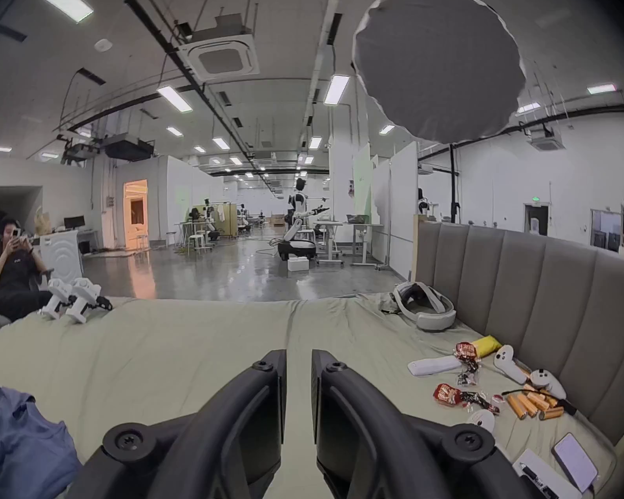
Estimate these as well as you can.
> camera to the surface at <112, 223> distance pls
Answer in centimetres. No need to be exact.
517 cm
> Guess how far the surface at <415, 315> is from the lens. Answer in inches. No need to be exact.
27 in
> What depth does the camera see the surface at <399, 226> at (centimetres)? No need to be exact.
304 cm
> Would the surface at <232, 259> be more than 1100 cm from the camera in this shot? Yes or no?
no
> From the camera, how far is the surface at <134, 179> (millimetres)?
5434 mm
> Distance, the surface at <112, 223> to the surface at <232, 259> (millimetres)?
4917 mm
